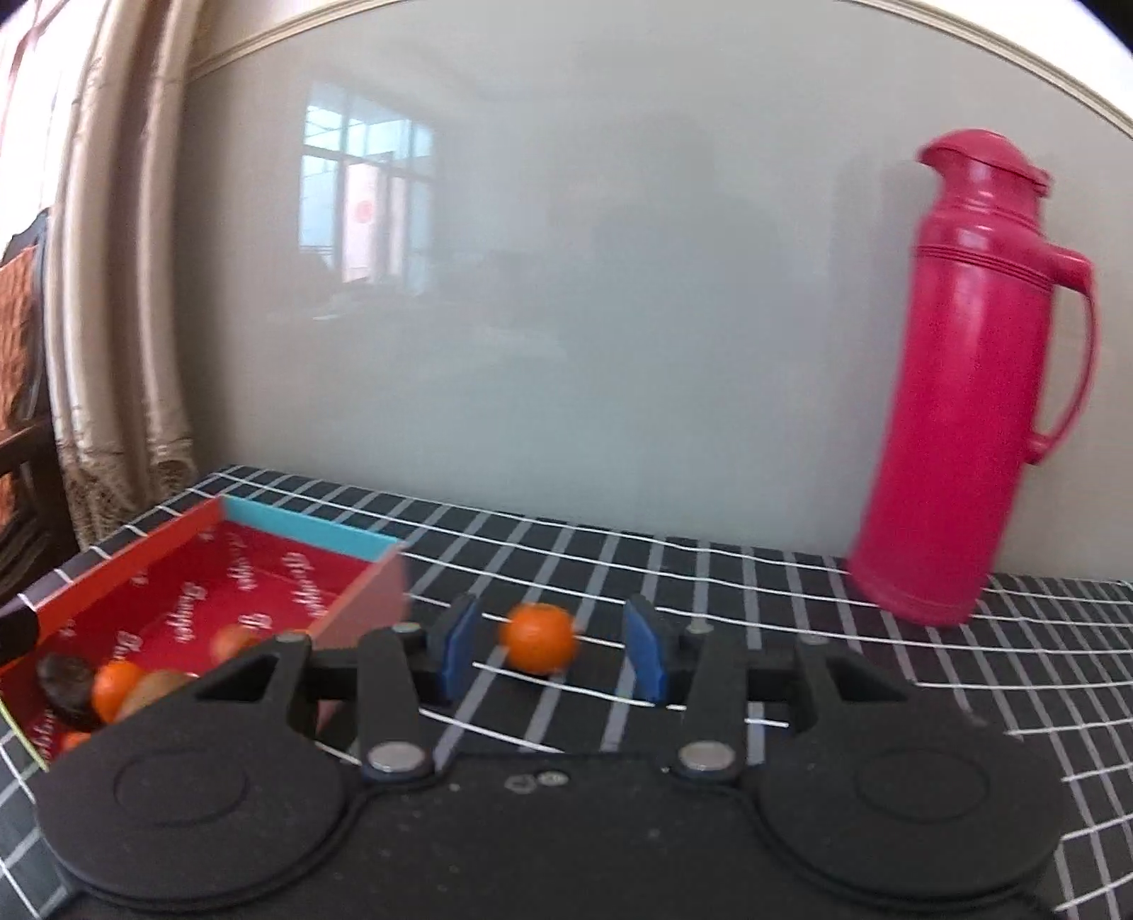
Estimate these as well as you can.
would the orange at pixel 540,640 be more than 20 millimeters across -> yes
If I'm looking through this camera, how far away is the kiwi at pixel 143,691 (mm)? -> About 176 millimeters.
